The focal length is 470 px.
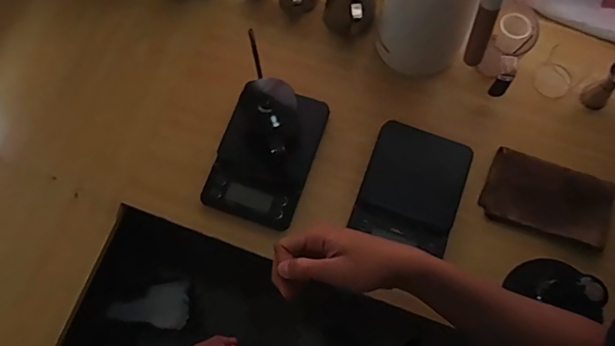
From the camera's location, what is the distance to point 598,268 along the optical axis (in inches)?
24.35

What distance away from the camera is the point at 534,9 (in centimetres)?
75.3

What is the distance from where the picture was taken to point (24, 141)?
693 millimetres

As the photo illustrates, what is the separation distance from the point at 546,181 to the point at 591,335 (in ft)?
0.898

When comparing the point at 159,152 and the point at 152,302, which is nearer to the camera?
the point at 159,152

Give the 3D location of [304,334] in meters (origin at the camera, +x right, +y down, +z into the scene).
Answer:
(-0.010, 0.518, 1.514)

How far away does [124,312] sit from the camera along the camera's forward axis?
2.849 ft

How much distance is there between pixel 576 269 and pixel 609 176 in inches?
5.64

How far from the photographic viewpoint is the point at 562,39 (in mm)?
725

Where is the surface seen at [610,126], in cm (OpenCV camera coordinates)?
(43.6, -6.6, 69.3)

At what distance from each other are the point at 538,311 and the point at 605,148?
1.124ft

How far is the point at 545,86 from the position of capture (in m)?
0.715

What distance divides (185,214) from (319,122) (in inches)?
8.95

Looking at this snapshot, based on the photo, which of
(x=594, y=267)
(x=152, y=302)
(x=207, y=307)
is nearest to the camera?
(x=594, y=267)

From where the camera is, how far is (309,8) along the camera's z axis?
0.742m

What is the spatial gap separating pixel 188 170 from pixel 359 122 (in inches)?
10.16

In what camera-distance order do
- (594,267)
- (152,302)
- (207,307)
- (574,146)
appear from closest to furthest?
(594,267) → (574,146) → (152,302) → (207,307)

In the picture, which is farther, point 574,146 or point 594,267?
point 574,146

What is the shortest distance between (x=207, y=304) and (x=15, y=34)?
1001 mm

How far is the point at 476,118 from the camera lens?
0.694 metres

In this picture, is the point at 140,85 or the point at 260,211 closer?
the point at 260,211

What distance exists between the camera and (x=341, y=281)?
1.455 feet

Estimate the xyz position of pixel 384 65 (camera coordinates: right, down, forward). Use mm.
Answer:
(117, -162, 722)
